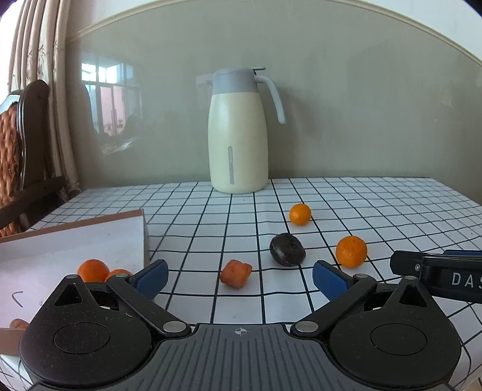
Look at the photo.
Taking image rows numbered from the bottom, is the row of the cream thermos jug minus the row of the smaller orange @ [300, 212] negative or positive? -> positive
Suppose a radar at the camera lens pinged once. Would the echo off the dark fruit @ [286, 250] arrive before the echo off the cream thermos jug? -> yes
